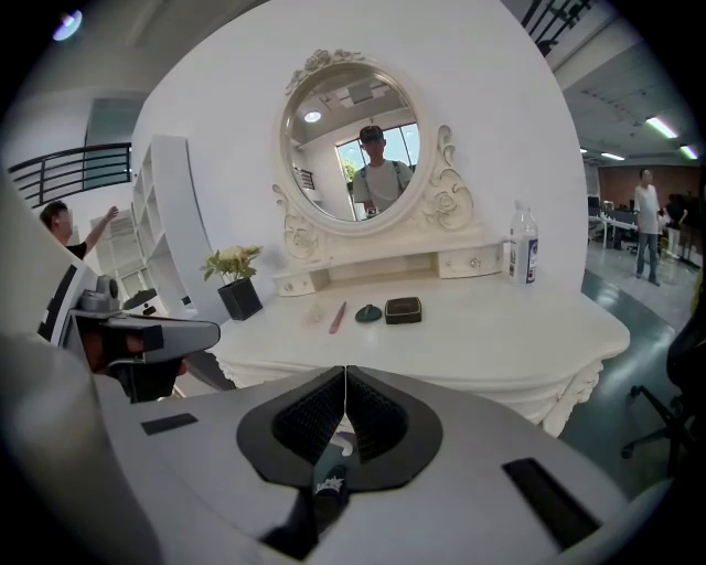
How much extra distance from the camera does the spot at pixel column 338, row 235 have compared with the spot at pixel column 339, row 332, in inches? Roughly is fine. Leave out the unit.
10
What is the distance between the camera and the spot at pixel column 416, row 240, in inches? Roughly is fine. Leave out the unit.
20
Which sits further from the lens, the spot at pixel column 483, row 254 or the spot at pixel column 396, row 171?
spot at pixel column 396, row 171
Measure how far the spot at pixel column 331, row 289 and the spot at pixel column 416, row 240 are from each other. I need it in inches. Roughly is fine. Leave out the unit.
12
